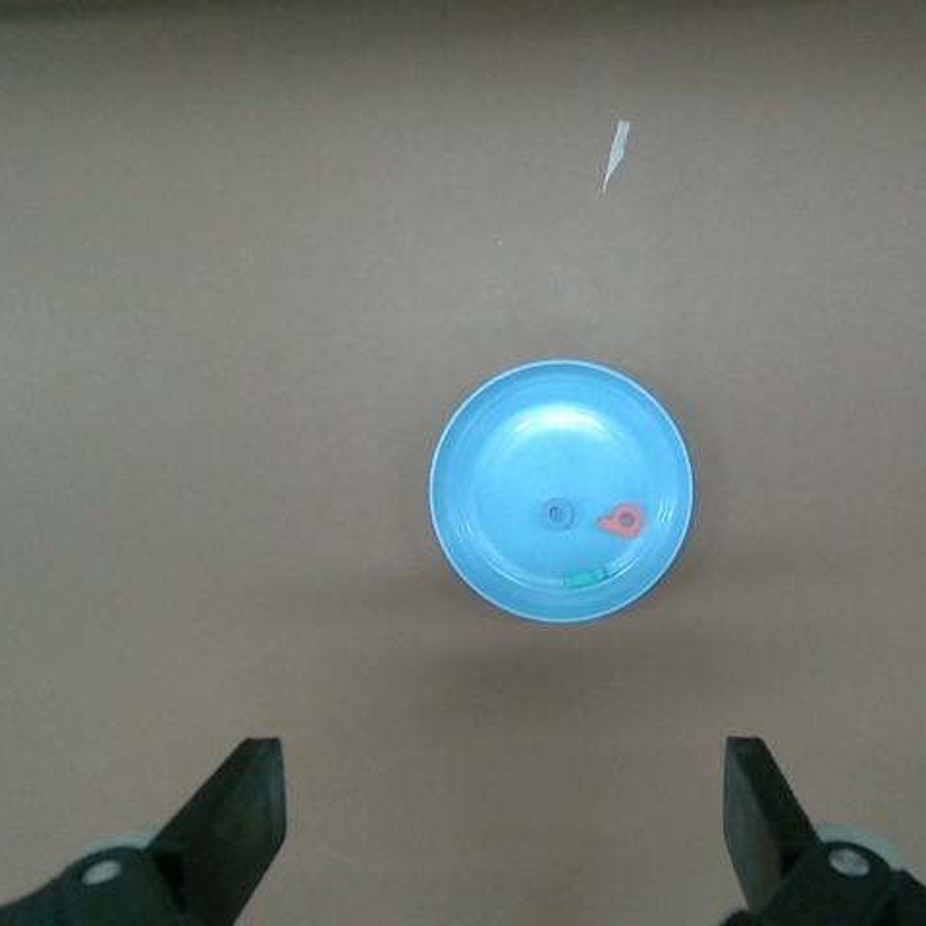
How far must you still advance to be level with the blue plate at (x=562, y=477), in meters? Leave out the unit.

0.420

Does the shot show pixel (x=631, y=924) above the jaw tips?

nope

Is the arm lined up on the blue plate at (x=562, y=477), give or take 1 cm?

nope

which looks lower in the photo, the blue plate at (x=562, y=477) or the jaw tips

the jaw tips

